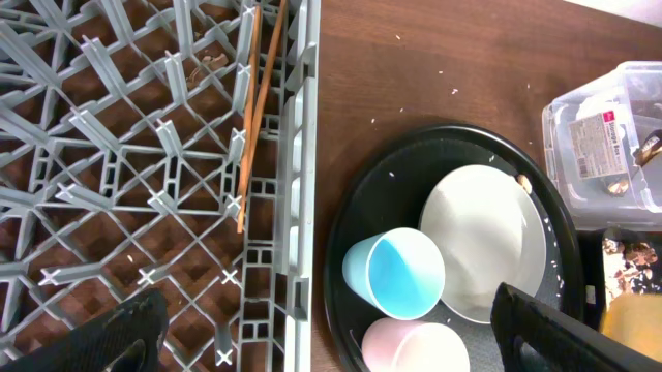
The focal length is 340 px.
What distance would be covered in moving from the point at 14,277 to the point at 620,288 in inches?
27.35

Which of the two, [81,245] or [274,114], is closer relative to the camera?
[81,245]

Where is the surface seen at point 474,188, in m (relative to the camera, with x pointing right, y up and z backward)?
(0.180, -0.002, -0.424)

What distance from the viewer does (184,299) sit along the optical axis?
302 millimetres

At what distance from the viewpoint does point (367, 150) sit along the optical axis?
396mm

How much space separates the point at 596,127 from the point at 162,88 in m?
0.52

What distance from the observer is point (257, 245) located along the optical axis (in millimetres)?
322

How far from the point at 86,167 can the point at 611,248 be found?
667 mm

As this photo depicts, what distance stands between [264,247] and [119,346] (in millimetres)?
249

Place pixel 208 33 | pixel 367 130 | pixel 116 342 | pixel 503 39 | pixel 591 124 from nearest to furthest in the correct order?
pixel 116 342
pixel 208 33
pixel 367 130
pixel 591 124
pixel 503 39

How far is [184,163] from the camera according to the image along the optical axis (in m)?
0.31

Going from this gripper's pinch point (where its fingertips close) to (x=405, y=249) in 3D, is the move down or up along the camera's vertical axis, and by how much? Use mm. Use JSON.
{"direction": "down", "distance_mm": 26}

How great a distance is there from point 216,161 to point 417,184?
0.23 metres

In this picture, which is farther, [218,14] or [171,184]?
[218,14]

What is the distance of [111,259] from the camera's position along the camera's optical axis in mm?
290

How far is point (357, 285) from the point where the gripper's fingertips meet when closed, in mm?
221

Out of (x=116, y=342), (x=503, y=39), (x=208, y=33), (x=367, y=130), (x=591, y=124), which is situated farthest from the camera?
(x=503, y=39)

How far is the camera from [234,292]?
31.7 centimetres

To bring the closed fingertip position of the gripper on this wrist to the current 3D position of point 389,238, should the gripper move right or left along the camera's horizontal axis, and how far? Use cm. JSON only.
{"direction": "right", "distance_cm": 5.5}

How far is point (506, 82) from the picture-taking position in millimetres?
490

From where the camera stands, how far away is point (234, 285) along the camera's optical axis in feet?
1.04

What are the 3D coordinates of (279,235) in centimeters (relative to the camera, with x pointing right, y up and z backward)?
(-4.9, -4.6, -31.7)

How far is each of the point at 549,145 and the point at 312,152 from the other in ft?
1.32

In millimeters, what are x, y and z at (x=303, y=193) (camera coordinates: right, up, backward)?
(-22, -5, -257)

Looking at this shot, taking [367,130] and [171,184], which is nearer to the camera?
[171,184]

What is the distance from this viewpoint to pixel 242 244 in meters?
0.33

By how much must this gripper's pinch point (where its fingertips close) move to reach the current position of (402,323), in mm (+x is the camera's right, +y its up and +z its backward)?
(66, -92, -212)
